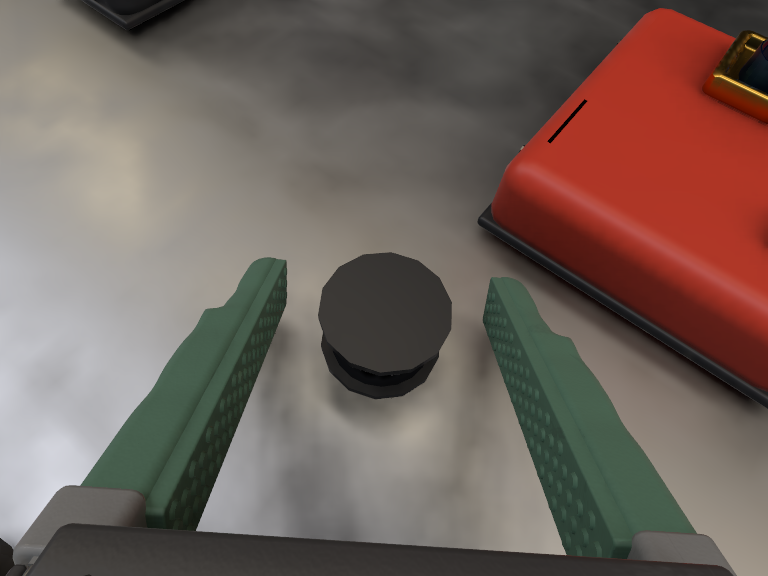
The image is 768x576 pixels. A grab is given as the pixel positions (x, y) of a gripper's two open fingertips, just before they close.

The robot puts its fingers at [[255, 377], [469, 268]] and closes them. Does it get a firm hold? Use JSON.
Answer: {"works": true}

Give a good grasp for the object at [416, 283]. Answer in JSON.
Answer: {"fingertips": [[289, 320], [474, 349]]}

